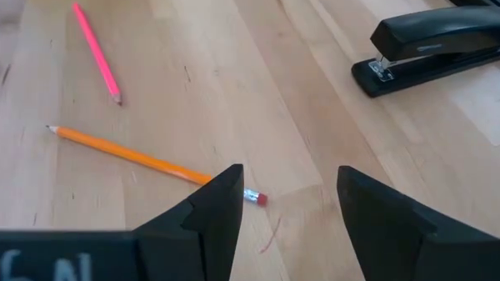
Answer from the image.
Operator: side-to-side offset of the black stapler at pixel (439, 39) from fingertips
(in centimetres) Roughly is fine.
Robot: right 12 cm
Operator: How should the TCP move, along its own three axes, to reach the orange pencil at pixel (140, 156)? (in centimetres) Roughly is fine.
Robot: left 10 cm, down 3 cm and forward 9 cm
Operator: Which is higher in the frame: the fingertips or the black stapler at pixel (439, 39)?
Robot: the black stapler at pixel (439, 39)
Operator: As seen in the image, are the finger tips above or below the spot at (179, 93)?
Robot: below
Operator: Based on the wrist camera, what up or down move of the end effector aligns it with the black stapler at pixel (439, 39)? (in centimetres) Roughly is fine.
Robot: up 5 cm
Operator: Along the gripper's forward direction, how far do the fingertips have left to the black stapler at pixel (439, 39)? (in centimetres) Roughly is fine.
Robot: 12 cm
